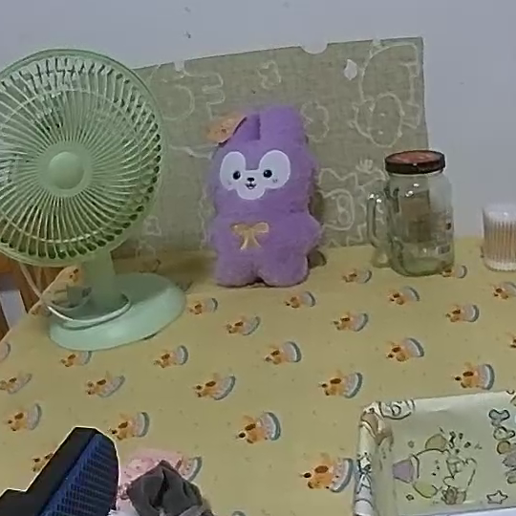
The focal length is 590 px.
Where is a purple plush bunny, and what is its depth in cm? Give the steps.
Pixel: (263, 232)
Opposite edges: (265, 109), (265, 282)
Size in pixels = 282 − 109 = 173 px
Actual size ≈ 22.3 cm
Distance from the camera = focal length × actual size ÷ size in pixels = 590 × 22.3 ÷ 173 = 76.1 cm
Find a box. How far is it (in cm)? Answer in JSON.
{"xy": [433, 461], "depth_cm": 32.9}
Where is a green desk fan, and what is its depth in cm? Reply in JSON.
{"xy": [61, 145], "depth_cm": 49.7}
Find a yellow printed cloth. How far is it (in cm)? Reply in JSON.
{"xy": [252, 392], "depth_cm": 52.4}
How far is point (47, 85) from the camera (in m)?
0.483
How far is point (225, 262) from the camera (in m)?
0.733
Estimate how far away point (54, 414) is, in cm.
50.9
